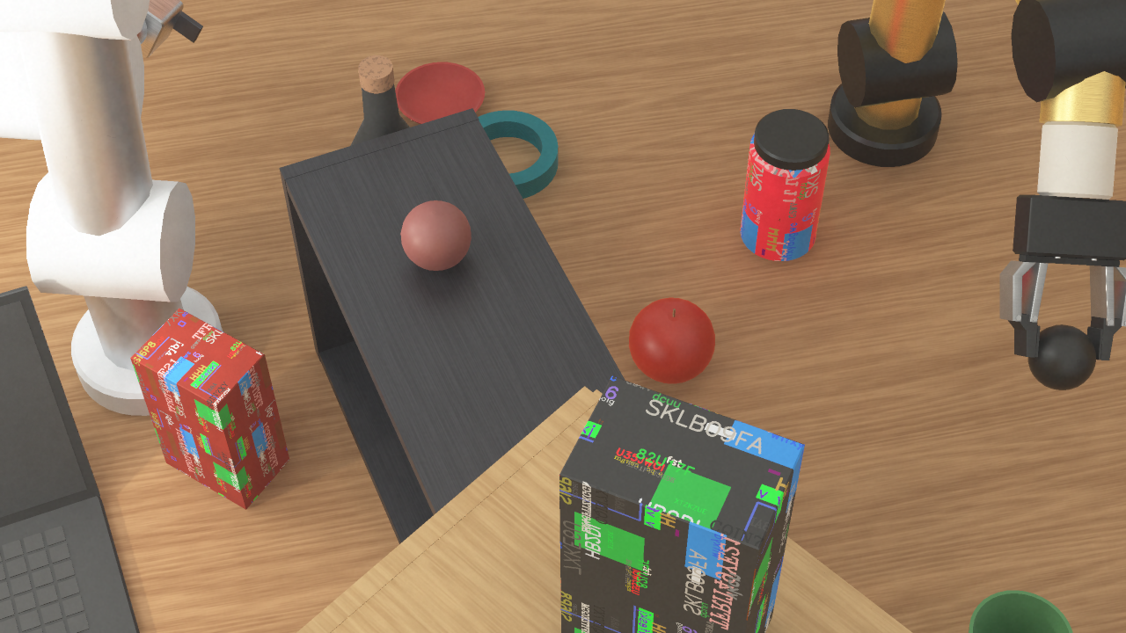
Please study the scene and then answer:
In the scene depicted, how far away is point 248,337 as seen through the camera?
5.552 ft

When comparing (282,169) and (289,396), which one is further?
(289,396)

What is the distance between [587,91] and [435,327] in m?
0.60

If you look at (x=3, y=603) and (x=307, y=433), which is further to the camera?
(x=307, y=433)

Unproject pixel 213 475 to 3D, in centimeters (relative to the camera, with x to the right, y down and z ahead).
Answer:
(-31.6, 14.3, 155.5)

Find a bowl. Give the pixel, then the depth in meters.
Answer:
[438, 91], 1.895 meters

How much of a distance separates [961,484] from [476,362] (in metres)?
0.51

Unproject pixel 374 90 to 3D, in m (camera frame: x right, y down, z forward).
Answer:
(-0.164, -0.197, 1.495)

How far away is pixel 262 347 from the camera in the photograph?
1.68m

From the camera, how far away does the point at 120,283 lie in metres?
1.50

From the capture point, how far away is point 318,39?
1953 millimetres

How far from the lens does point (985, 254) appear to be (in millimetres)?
1752

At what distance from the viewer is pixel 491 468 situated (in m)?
0.99

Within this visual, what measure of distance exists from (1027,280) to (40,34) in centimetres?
83.9

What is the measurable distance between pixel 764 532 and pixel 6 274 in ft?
3.87

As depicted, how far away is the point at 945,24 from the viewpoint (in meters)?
1.75

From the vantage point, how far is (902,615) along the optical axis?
150.0 centimetres

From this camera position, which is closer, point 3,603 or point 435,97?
point 3,603
